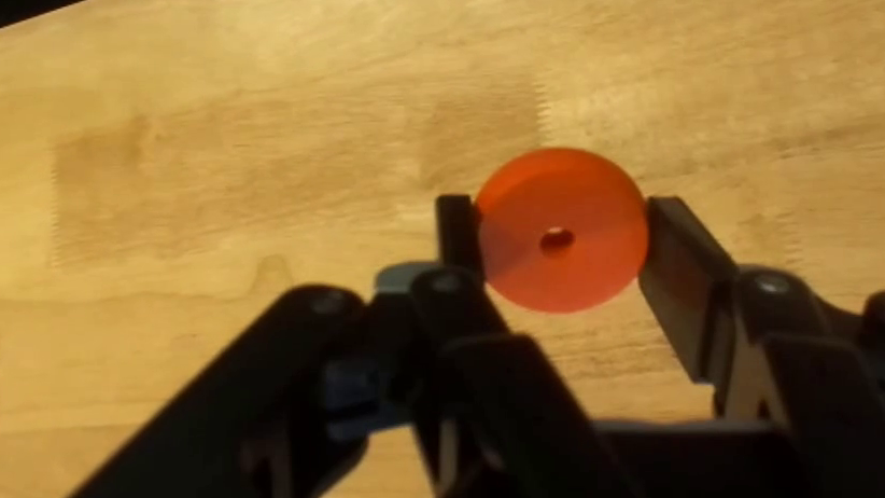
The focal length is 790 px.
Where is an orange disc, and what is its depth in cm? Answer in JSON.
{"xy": [563, 205], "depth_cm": 16.0}
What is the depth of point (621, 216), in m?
0.160
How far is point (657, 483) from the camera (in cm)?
8.6
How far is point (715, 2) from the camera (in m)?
0.300
